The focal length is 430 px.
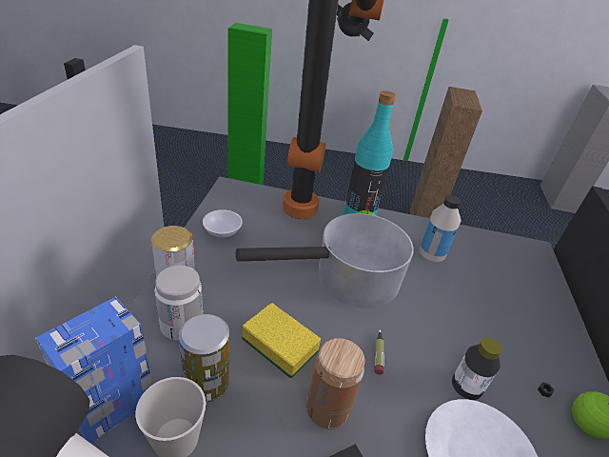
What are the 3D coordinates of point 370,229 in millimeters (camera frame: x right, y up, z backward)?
(136, -3, -894)

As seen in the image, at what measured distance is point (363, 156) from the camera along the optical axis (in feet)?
2.957

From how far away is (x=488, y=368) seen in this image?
632 millimetres

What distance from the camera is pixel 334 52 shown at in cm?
276.8

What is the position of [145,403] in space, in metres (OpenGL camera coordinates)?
(-0.199, -0.219, -0.542)

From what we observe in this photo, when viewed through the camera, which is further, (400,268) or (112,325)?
(400,268)

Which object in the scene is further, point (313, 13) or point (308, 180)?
point (308, 180)

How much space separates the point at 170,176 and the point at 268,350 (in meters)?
2.200

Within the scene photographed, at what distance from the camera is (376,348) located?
0.719 meters

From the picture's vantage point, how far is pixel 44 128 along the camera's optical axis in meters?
0.704

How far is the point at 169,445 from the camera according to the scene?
51.1cm

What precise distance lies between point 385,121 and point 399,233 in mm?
226

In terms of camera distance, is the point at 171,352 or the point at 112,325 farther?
the point at 171,352

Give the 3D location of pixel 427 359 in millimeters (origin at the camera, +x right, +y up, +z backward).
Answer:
(207, -220, -728)

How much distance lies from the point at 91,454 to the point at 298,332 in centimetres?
39.1

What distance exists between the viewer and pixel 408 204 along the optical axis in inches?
107.20

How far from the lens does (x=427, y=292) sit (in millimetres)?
854

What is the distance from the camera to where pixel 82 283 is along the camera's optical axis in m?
0.903

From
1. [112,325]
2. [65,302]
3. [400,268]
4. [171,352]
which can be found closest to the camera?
[112,325]

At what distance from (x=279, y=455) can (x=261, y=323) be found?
0.654 ft

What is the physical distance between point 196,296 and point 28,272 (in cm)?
31.5

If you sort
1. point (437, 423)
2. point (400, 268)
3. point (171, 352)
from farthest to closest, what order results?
1. point (400, 268)
2. point (171, 352)
3. point (437, 423)

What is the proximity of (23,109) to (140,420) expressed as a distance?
489 mm
